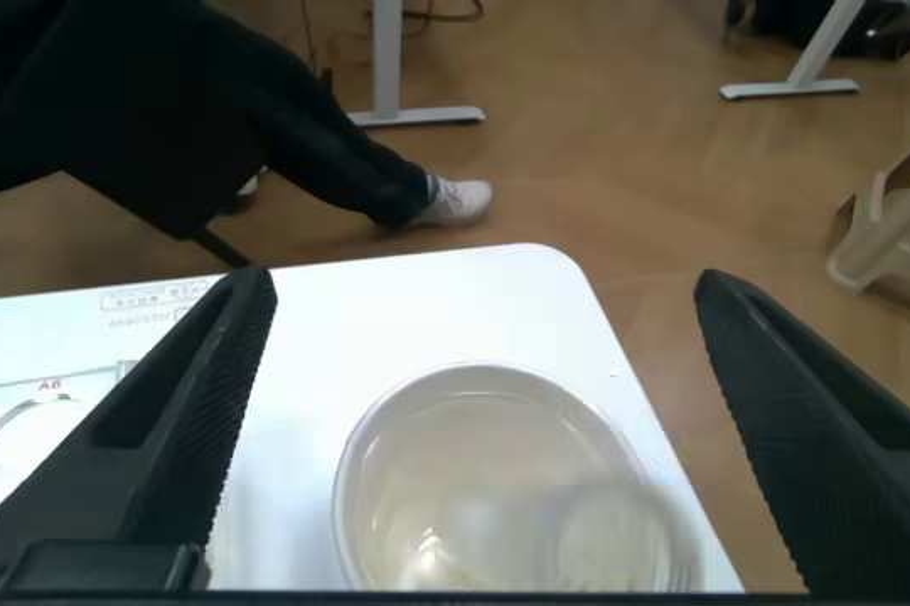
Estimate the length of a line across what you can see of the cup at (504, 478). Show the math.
True span ~ 7.5 cm
Edge pixels: (336, 477), (646, 479)
Span in the image = sqrt((646 - 336)**2 + (479 - 477)**2) = 310 px
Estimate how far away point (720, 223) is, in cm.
146.8
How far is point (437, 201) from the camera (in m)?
1.245
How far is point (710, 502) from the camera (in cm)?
97.2
